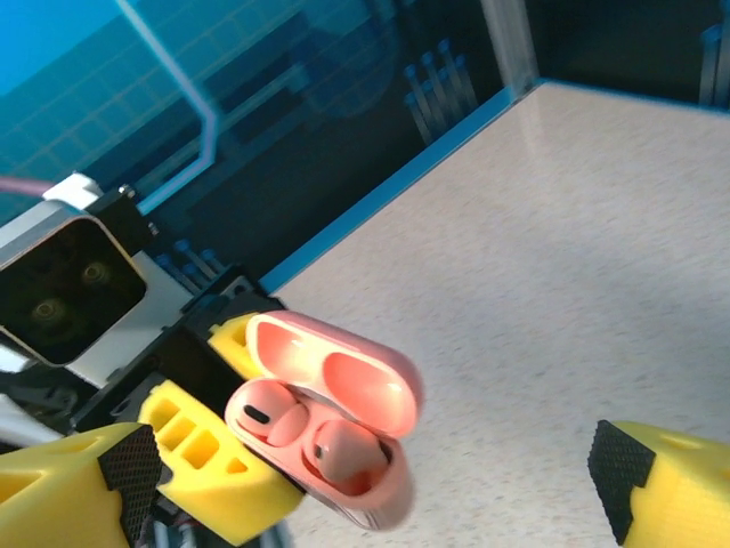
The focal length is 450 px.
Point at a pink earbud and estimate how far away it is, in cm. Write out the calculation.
Position in the image: (348, 450)
Edges: (315, 458), (377, 438)
Size in pixels = √((377 - 315)² + (458 - 438)²) = 65 px
Real size ≈ 1.6 cm
Depth = focal length × real size / size in pixels = 450 × 1.6 / 65 = 11.1 cm
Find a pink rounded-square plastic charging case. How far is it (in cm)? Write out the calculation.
Position in the image: (348, 377)
Edges: (302, 484), (360, 337)
Size in pixels = √((360 - 302)² + (484 - 337)²) = 158 px
Real size ≈ 4.2 cm
Depth = focal length × real size / size in pixels = 450 × 4.2 / 158 = 12.0 cm
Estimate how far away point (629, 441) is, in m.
0.080
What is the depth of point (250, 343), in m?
0.138
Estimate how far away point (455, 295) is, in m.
0.553
